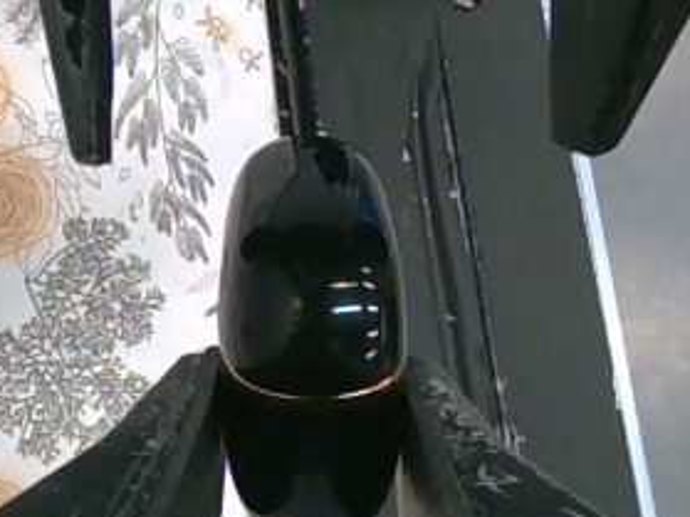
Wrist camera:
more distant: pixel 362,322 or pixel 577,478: Pixel 577,478
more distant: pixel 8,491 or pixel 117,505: Pixel 8,491
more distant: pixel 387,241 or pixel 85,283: Pixel 85,283
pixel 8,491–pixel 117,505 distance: 266 millimeters
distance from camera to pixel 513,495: 94 millimeters
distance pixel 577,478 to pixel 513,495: 344 millimeters
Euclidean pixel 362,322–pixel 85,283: 258 millimeters
